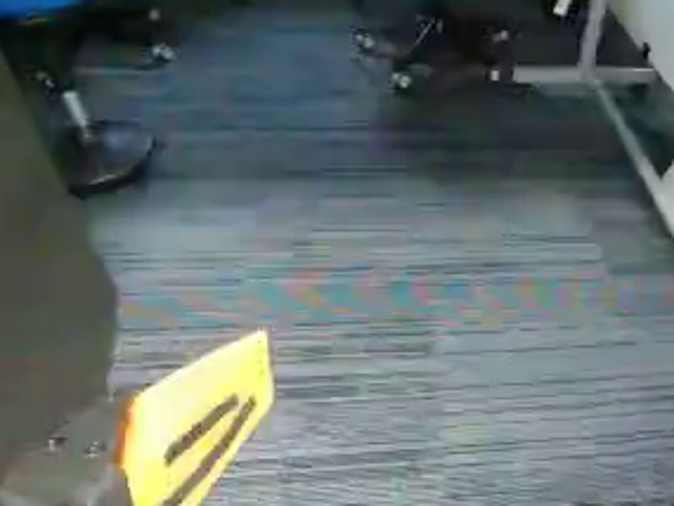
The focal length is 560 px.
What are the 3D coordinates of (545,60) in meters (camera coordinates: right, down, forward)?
(0.849, -0.801, 2.170)

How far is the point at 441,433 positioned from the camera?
3.573 feet

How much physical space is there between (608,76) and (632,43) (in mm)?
383

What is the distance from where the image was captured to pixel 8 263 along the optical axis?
99.2 cm

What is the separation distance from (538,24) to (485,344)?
72.91 inches

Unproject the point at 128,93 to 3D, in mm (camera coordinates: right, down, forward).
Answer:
(-699, -560, 2132)

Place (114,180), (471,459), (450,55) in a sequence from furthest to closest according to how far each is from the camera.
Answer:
1. (450,55)
2. (114,180)
3. (471,459)

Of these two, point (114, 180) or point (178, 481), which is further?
point (114, 180)

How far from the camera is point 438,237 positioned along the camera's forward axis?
1.472m

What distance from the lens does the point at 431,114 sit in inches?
75.20

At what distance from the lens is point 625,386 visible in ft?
3.590

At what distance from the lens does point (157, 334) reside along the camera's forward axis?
52.90 inches

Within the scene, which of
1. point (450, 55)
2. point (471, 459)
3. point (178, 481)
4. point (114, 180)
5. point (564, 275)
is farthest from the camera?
point (450, 55)

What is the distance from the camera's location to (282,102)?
2.031 m

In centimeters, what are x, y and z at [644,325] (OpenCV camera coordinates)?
(69.8, 17.0, 118.7)

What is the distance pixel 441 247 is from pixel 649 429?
2.143 ft

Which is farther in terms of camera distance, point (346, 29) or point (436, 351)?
point (346, 29)

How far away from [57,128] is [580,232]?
1609 millimetres

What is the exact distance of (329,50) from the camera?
2317 millimetres

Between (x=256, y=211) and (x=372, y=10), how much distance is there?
4.792 ft

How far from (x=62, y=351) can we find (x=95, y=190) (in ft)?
2.238

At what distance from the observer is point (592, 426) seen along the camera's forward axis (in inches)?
41.24

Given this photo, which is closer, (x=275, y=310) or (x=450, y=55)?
(x=275, y=310)
